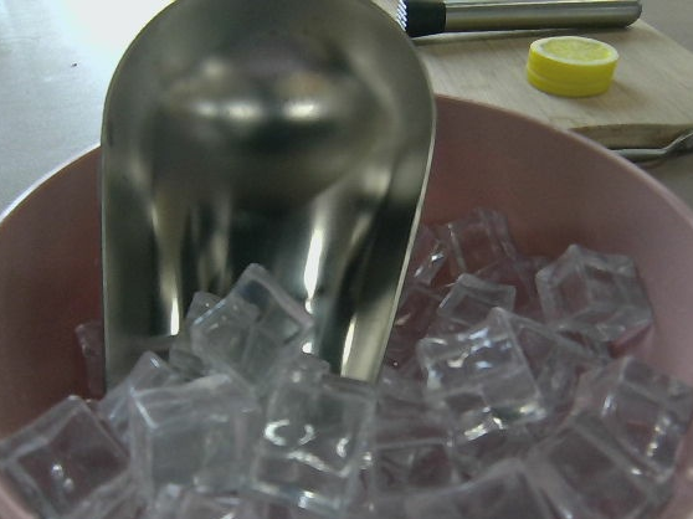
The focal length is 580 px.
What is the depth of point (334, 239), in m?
0.176
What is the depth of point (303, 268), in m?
0.178
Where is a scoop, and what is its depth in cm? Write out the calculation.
Pixel: (268, 123)
Endpoints: (102, 192), (422, 192)
Span in pixels = 422 − 102 = 320 px
Physical span ≈ 9.4 cm
Distance = focal length × physical span / span in pixels = 580 × 9.4 / 320 = 17.0 cm
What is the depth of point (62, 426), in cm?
13.6
